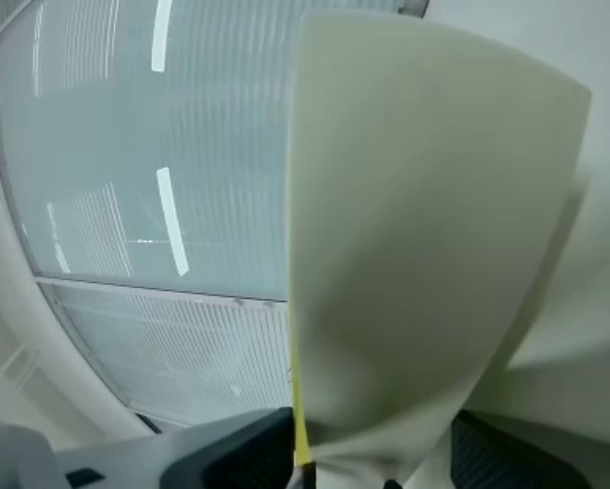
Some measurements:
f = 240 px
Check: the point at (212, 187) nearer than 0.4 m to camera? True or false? false
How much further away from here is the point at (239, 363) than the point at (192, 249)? roughly 0.19 m
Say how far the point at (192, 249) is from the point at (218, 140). roughly 0.30 m
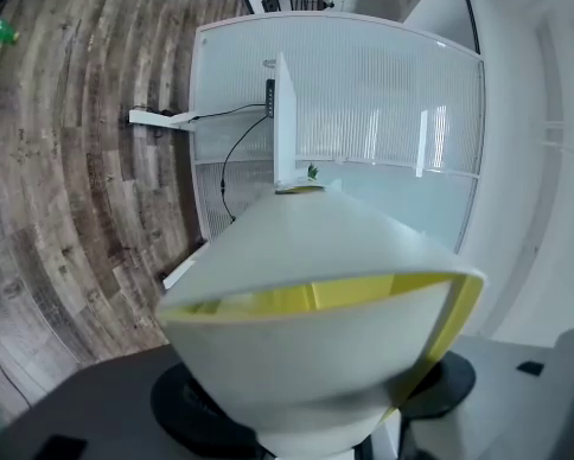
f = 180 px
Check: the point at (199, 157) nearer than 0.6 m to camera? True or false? false
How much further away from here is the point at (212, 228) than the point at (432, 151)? roughly 0.49 m
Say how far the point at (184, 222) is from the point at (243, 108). roughly 0.86 m
